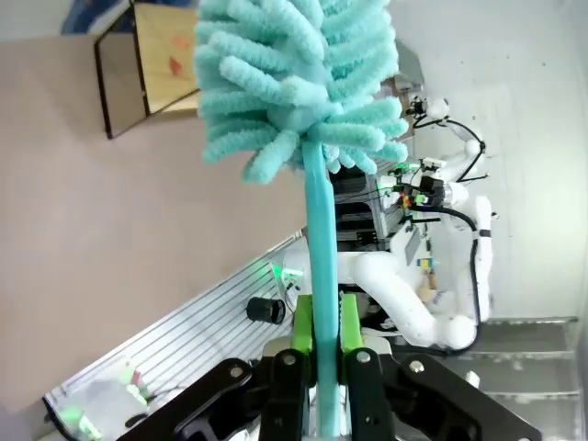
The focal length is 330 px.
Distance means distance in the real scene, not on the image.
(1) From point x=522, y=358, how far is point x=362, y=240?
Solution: 2.45 m
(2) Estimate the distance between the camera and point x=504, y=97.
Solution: 2.74 m
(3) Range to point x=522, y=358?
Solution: 2.79 m
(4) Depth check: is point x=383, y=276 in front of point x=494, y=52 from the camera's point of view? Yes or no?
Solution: yes
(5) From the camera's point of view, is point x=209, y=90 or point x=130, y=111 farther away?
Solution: point x=130, y=111
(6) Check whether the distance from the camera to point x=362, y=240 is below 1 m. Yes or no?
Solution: no
